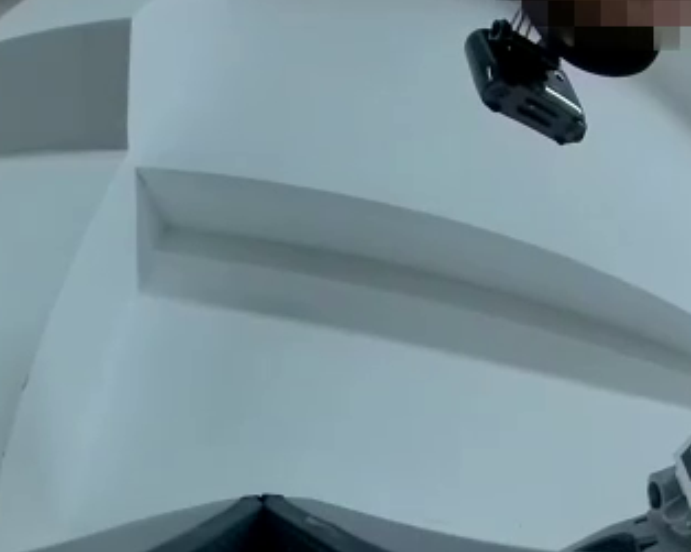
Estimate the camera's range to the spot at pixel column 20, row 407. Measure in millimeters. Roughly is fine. The photo places the spot at pixel column 20, row 407 at a depth of 227 millimeters.
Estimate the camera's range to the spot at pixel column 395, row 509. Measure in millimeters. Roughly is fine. The photo places the spot at pixel column 395, row 509 at a depth of 448 millimeters.
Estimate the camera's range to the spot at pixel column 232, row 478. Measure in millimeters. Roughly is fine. The photo places the spot at pixel column 232, row 478 at a depth of 409 millimeters.
